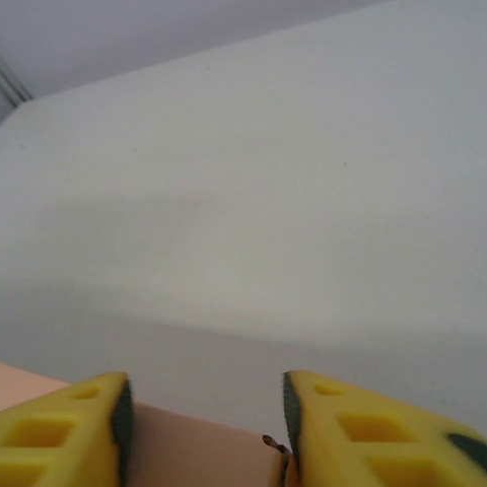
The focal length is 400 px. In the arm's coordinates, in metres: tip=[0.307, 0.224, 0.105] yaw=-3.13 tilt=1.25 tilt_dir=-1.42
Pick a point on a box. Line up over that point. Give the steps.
Box: at (193, 450)
Going straight down, the gripper lands at: (302, 483)
Gap right in the picture ≈ -0.004 m
Gap up in the picture ≈ -0.012 m (measured parallel to the ground, though from here the point appears above the landing spot)
Picture right, in the arm's axes = (cos(yaw), sin(yaw)) = (cos(-3.13), sin(-3.13)) = (-1.000, -0.012)
Picture up, in the arm's axes = (-sin(yaw), cos(yaw)) = (0.012, -1.000)
Move = gap right × picture right + gap up × picture up = -0.004 × (-1.000, -0.012) + (-0.012) × (0.012, -1.000) = (0.004, 0.012) m
Target = tip + move = (0.307, 0.224) + (0.004, 0.012) = (0.311, 0.236) m
Distance to move = √(0.004² + 0.012²) = 0.013 m
Lined up already (within 0.02 m)? 0.013 < 0.02, so yes
